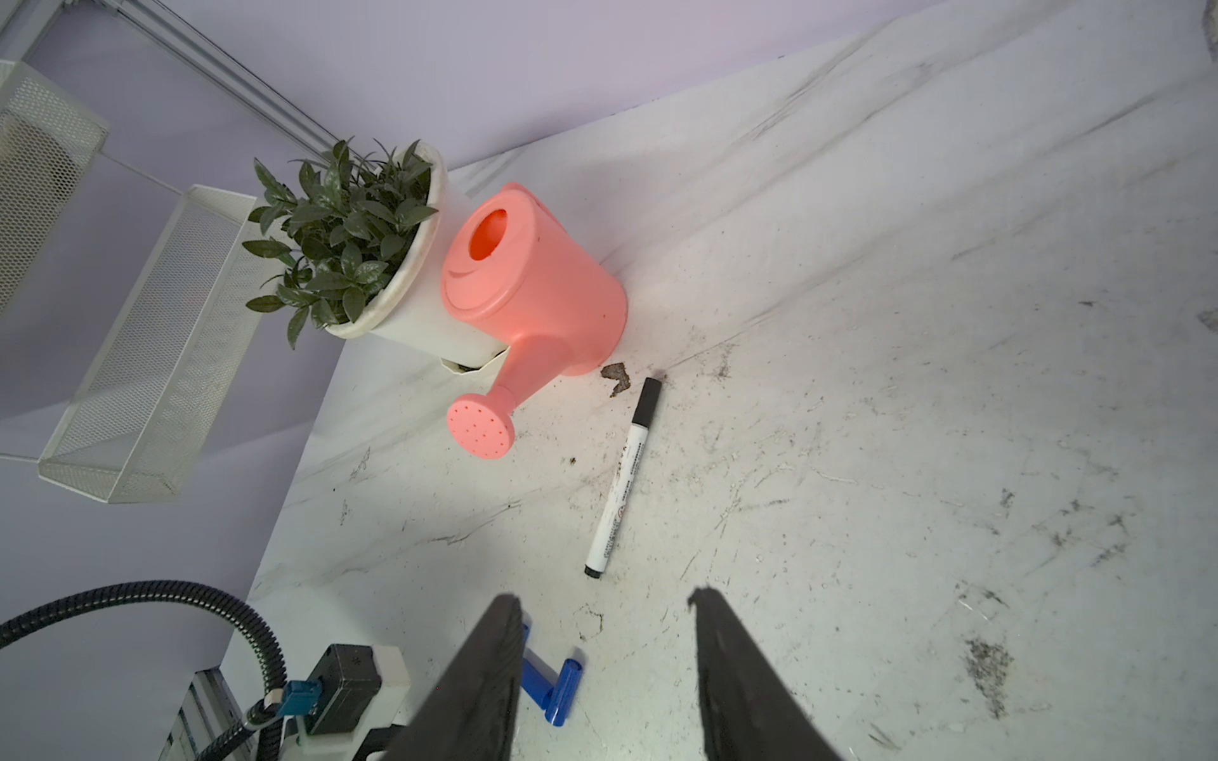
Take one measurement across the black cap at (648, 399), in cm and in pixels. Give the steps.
Real size: about 3.4 cm
Opposite edges: (640, 425), (655, 379)
Size in pixels = sqrt((655 - 640)^2 + (425 - 379)^2) = 48 px
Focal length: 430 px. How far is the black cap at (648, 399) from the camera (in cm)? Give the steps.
Depth = focal length * real size / size in pixels = 430 * 3.4 / 48 = 30.5 cm
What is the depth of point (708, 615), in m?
0.083
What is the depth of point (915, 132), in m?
0.276
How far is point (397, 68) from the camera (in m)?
0.493
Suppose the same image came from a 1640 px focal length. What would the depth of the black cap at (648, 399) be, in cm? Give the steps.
Depth = focal length * real size / size in pixels = 1640 * 3.4 / 48 = 116.2 cm
